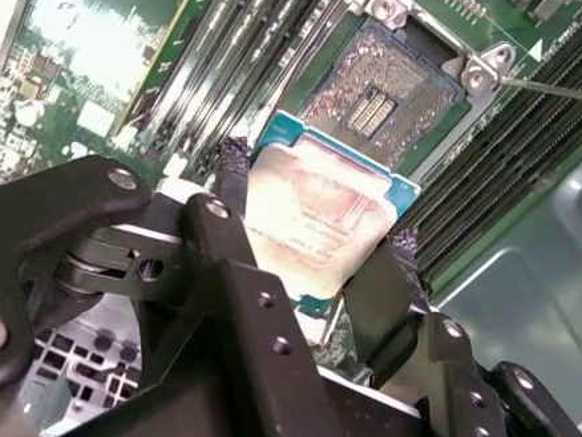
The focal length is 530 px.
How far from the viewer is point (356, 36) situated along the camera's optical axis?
0.677ft

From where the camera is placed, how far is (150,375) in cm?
9.5

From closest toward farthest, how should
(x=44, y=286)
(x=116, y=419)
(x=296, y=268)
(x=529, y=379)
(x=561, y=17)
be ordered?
(x=116, y=419) < (x=44, y=286) < (x=529, y=379) < (x=296, y=268) < (x=561, y=17)

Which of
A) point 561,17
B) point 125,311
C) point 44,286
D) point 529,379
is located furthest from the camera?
point 125,311

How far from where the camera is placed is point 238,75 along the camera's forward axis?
0.214 metres

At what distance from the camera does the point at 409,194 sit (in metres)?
0.147

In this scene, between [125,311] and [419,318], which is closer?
[419,318]

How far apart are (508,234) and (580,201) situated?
1.33 inches

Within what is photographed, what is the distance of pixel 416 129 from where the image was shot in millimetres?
226

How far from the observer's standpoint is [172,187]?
0.396 ft

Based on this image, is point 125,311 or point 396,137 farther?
point 125,311

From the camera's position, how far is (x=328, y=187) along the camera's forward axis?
5.54 inches

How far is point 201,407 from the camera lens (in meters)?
0.068

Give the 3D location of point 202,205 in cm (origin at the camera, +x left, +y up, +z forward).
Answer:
(1.8, 0.3, 10.9)

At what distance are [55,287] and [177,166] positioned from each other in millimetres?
126

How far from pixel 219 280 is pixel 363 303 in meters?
0.069

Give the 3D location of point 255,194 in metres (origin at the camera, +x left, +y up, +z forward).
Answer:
(0.009, 0.006, 0.141)

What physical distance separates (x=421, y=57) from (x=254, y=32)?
0.065 m

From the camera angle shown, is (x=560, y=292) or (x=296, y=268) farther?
(x=560, y=292)

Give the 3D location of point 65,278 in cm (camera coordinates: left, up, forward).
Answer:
(4.2, -1.1, 9.6)

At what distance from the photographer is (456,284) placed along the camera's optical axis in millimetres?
267

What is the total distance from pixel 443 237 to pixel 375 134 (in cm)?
6.4
